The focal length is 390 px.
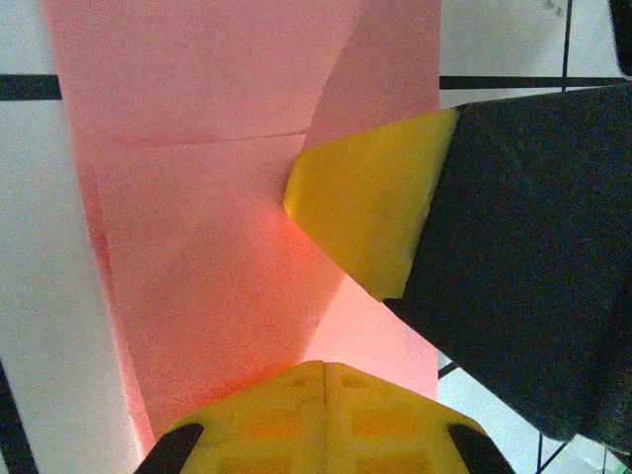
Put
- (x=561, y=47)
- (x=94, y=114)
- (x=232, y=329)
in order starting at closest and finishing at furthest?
(x=94, y=114), (x=232, y=329), (x=561, y=47)

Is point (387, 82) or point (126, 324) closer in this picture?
point (126, 324)

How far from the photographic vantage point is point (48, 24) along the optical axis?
63mm

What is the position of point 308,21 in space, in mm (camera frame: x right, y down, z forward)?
(-1, -50, 89)

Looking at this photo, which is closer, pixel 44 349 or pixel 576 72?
pixel 44 349

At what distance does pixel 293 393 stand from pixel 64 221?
0.05 meters

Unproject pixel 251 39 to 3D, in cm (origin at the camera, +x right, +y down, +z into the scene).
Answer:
(-1.3, -4.2, 8.2)

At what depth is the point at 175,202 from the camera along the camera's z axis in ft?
0.26

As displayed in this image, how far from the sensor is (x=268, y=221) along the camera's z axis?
0.300 feet

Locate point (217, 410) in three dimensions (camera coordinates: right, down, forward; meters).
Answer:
(-0.017, 0.030, 0.068)

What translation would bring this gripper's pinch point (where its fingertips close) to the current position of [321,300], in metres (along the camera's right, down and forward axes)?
(0.001, -0.018, 0.011)

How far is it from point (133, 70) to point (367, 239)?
0.05 m

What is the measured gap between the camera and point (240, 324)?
9.1 centimetres

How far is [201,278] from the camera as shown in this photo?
0.277ft

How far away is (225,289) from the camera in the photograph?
88 mm

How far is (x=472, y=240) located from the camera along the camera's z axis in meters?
0.06

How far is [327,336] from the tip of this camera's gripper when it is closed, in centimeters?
1.6

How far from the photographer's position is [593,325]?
0.05 metres

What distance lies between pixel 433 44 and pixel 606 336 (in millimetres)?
92

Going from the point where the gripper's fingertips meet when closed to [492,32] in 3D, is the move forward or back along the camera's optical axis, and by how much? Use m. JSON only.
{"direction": "forward", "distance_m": 0.034}

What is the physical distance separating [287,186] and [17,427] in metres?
0.07

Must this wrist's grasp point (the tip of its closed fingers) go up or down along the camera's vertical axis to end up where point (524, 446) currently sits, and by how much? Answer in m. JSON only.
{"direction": "down", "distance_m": 0.071}

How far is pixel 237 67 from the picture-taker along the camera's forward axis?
0.267 ft

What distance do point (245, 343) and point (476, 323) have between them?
0.05m

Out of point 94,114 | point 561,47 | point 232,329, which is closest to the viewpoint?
point 94,114

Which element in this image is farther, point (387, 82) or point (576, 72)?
point (576, 72)

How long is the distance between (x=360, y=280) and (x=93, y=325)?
0.05 metres
